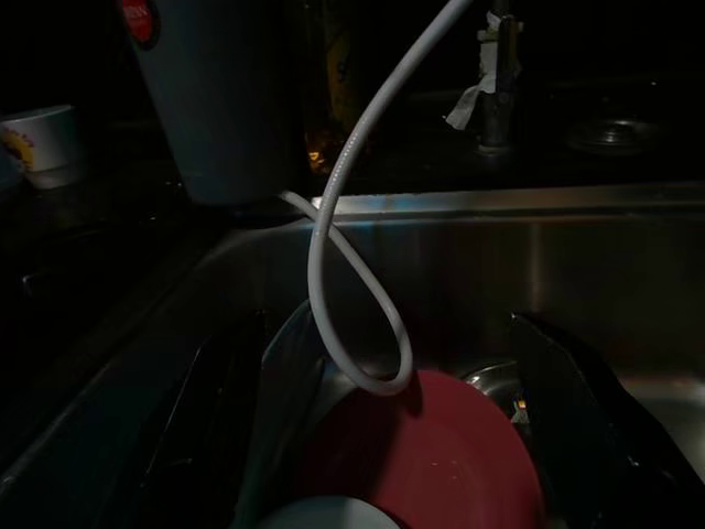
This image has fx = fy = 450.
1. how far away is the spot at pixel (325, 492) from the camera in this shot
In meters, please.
0.354 m.
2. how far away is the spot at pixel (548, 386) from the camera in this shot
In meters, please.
0.090 m.
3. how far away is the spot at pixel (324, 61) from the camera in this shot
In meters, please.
0.385 m.
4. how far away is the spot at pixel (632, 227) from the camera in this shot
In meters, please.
0.353 m.
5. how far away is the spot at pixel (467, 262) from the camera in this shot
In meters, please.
0.394 m.
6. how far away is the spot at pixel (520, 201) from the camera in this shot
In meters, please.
0.378 m.
